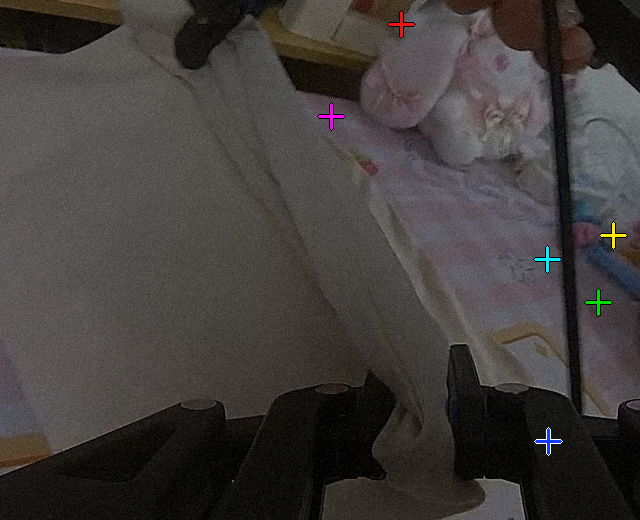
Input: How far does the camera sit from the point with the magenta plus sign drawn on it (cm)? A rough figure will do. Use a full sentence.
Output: The point with the magenta plus sign drawn on it has a depth from the camera of 59 centimeters.
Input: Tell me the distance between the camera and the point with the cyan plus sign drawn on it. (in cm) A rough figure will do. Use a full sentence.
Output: The point with the cyan plus sign drawn on it appears at a camera distance of 58 centimeters.
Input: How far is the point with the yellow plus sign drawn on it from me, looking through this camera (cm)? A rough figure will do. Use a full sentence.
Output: The point with the yellow plus sign drawn on it sits 64 centimeters from the camera.
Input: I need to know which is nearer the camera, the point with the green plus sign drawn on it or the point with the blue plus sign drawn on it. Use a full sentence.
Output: Of the two, the point with the green plus sign drawn on it and the point with the blue plus sign drawn on it, the one nearest the camera is the point with the blue plus sign drawn on it.
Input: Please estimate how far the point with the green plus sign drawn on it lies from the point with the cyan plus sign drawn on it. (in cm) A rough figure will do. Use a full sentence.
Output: A string stretched from the point with the green plus sign drawn on it to the point with the cyan plus sign drawn on it would measure 7 centimeters.
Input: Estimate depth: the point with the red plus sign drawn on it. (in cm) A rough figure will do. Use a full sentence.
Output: Relative to the camera, the point with the red plus sign drawn on it sits at a depth of 60 centimeters.
